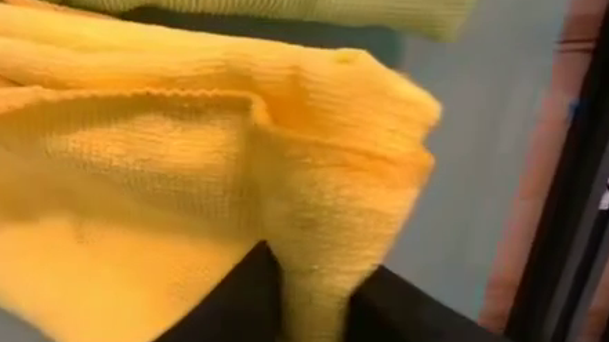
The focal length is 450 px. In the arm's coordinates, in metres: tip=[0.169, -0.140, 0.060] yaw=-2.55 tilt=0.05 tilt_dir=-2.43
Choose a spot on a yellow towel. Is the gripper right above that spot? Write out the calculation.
Yellow towel: at (145, 146)
Going straight down, the gripper lands at: (305, 259)
Offset right in the picture ≈ -0.038 m
Offset up in the picture ≈ 0.026 m
Picture right, in the arm's axes = (cos(yaw), sin(yaw)) = (cos(-2.55), sin(-2.55)) = (-0.830, -0.558)
Picture up, in the arm's axes = (-sin(yaw), cos(yaw)) = (0.558, -0.830)
Move = offset right × picture right + offset up × picture up = -0.038 × (-0.830, -0.558) + 0.026 × (0.558, -0.830) = (0.046, 0.000) m
Target = tip + move = (0.169, -0.140) + (0.046, 0.000) = (0.215, -0.140) m
Distance to move = √(0.046² + 0.000²) = 0.046 m
Lined up (within 0.02 m)? 0.046 ≥ 0.02, so no
